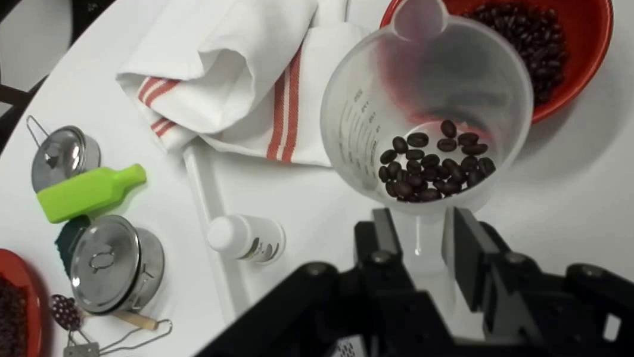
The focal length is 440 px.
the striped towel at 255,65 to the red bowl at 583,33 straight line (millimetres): 251
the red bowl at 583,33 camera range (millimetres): 312
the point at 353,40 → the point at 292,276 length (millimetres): 343
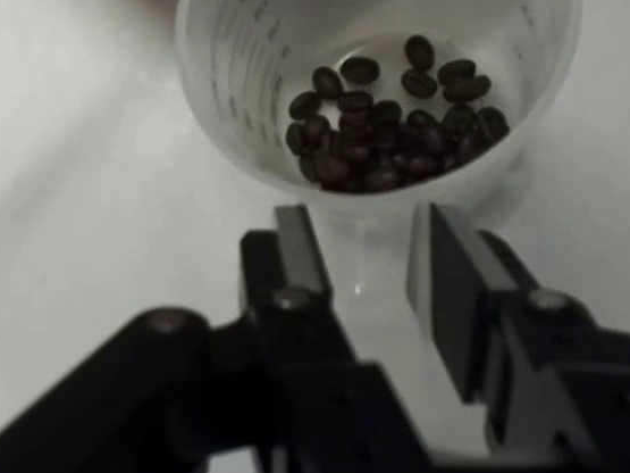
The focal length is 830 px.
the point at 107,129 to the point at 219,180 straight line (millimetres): 45
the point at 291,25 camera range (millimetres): 220
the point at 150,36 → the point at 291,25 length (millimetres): 79
